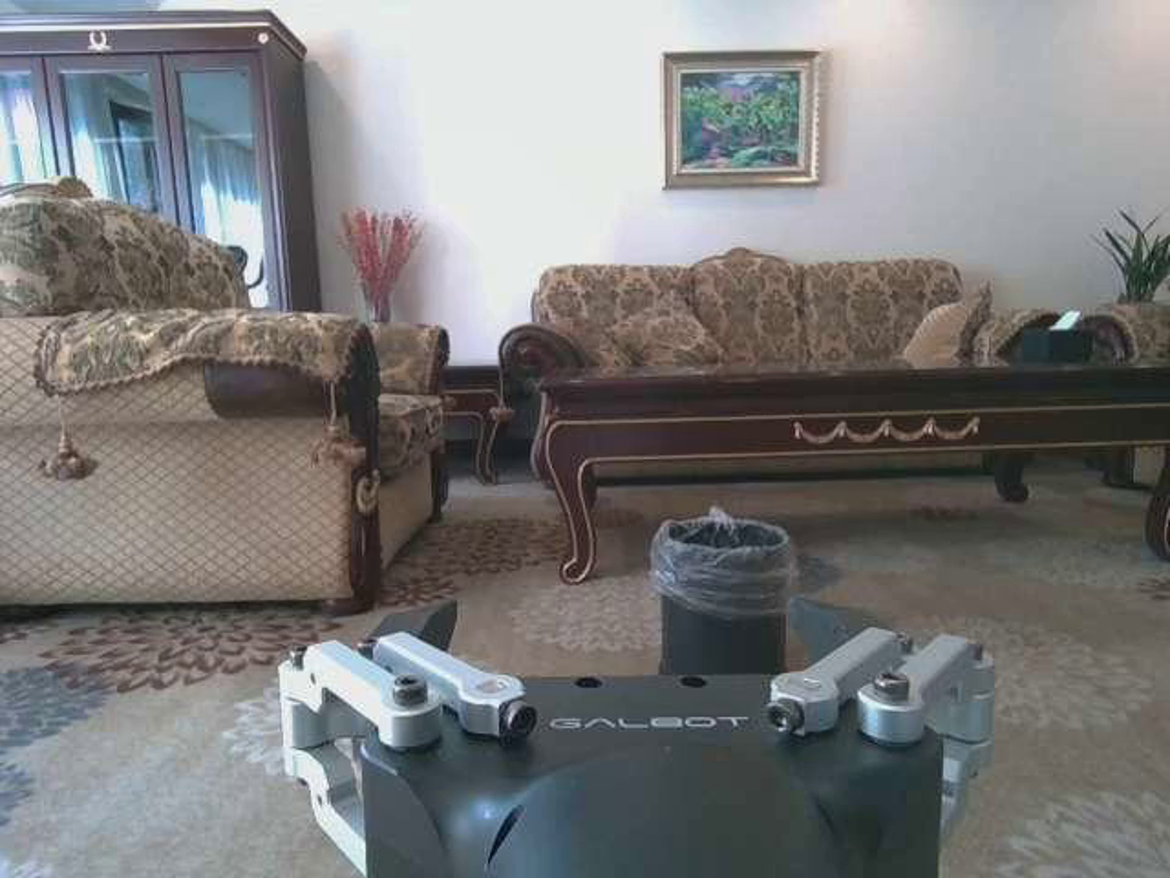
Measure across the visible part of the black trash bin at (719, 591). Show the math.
True size ≈ 21.8 cm
Edge pixels: (659, 591), (790, 591)
Size in pixels = 790 − 659 = 131 px
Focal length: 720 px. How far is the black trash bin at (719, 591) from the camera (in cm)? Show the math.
Depth = focal length × true size / size in pixels = 720 × 21.8 / 131 = 119.8 cm
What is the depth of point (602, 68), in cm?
358.8
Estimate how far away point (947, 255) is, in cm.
373.8
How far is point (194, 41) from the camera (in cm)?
314.8
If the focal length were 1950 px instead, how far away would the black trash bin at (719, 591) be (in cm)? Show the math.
Depth = focal length × true size / size in pixels = 1950 × 21.8 / 131 = 324.5 cm
